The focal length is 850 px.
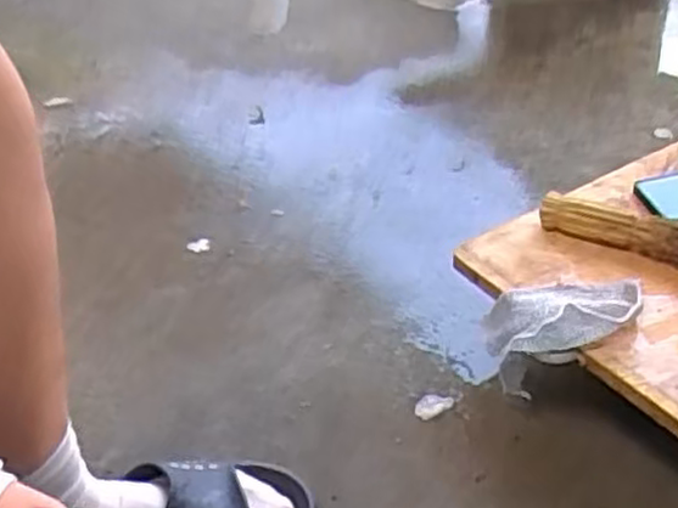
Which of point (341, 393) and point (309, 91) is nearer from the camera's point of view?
point (341, 393)

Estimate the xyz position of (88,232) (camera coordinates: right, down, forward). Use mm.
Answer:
(-322, -28, 1124)

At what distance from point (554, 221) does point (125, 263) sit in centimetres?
52.4

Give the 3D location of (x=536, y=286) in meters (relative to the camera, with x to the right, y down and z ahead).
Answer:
(0.191, 0.031, 0.812)

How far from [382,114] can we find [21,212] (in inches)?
35.02

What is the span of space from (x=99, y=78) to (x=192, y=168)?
362mm

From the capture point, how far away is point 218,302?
101.0 cm

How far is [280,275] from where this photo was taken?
106.0 centimetres

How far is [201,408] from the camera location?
885mm

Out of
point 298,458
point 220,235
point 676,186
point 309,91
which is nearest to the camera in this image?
point 298,458

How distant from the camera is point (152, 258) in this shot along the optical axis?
3.517ft

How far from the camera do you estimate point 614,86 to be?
1385mm

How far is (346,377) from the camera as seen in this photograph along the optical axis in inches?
35.37

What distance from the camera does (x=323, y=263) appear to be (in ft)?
3.517

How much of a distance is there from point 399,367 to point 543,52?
83.7 centimetres

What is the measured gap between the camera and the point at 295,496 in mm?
760

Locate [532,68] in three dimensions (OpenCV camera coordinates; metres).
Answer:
(0.336, -0.323, 1.456)

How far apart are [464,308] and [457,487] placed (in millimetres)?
239

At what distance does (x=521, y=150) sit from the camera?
1240 mm

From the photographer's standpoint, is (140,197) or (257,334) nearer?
(257,334)

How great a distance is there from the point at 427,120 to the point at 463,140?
7.0 centimetres

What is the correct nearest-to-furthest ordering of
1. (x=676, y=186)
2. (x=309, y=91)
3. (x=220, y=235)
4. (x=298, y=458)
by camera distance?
(x=298, y=458), (x=676, y=186), (x=220, y=235), (x=309, y=91)

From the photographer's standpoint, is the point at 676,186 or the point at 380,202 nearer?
the point at 676,186
